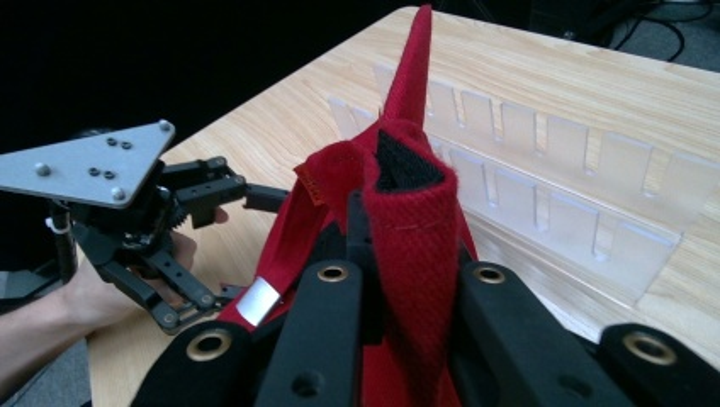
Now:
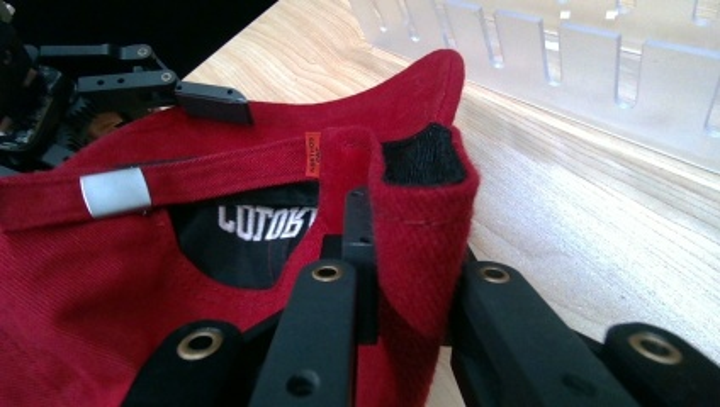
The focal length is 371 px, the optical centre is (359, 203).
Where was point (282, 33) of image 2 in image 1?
[267, 122]
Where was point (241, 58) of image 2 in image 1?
[227, 140]
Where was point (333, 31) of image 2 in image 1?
[314, 128]
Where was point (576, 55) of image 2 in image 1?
[507, 190]
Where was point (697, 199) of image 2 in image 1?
[592, 302]
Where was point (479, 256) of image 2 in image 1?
hidden
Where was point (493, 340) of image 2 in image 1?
on the gripper
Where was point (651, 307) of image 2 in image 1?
hidden
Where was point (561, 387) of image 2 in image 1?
on the gripper
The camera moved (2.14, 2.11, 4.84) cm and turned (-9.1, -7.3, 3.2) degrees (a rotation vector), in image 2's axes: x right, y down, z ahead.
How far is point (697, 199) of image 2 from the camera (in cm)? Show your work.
In image 1: (592, 302)
Lens distortion: small
Corrected for the turn = (592, 302) rotated by (9.1, 7.3, -3.2) degrees = (660, 232)
Parallax in x = 660 - 697 = -37 px
Pixels from centre = 660 - 359 = 301 px
Depth = (focal length * move right - pixels from centre * move ahead) / parallax = (371 * 2.14 - 301 * 4.84) / (-37) = (793.94 - 1456.84) / (-37) = -662.9 / (-37) = 17.9 cm
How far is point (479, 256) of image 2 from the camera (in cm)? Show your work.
In image 1: hidden, so can't triangulate
Estimated depth: about 20.7 cm
